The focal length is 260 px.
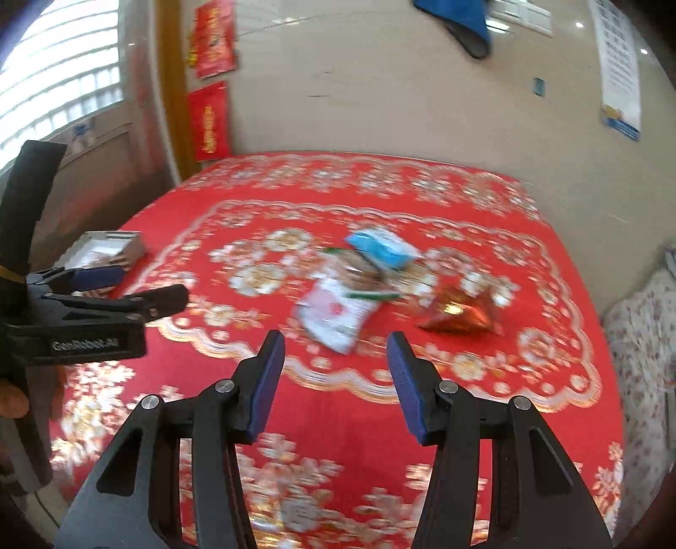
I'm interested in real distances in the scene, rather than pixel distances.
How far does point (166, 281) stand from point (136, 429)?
0.28 metres

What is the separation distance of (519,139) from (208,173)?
80.8cm

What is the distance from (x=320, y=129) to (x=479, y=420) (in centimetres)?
71.1

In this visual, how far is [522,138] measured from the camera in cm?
45.3

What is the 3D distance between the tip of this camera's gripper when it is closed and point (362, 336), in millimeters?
96

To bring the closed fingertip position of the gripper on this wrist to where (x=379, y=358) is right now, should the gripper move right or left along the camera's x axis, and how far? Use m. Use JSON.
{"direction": "right", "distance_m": 0.036}

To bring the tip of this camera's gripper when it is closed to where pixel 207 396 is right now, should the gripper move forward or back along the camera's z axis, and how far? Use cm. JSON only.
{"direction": "back", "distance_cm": 6.0}

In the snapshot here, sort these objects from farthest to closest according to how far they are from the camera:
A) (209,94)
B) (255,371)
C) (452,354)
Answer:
1. (209,94)
2. (452,354)
3. (255,371)

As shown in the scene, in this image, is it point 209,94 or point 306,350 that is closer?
point 306,350

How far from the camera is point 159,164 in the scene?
2.184ft

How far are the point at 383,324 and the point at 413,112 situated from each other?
0.55 meters

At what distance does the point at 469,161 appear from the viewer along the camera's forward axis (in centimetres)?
55.0

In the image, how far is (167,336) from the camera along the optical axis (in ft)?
0.72

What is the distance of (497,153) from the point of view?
0.51 metres

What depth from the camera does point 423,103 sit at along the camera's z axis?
1.632 feet

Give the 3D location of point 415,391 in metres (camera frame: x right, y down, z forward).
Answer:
(0.027, 0.038, 0.078)

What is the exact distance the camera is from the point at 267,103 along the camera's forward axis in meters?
0.60

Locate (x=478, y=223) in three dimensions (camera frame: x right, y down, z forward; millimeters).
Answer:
(220, -81, 352)

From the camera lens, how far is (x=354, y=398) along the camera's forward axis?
0.585 ft

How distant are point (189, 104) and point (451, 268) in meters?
0.92

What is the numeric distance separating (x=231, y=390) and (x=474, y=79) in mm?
698

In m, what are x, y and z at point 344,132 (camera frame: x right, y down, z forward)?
(0.025, -0.375, 0.606)

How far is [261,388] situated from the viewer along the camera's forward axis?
3.15 inches

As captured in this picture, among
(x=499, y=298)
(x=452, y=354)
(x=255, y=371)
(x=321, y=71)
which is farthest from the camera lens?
(x=321, y=71)

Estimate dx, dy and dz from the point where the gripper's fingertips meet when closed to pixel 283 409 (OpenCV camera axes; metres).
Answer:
(-0.039, 0.063, 0.043)

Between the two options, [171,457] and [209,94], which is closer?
[171,457]

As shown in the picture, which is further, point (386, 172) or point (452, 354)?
point (386, 172)
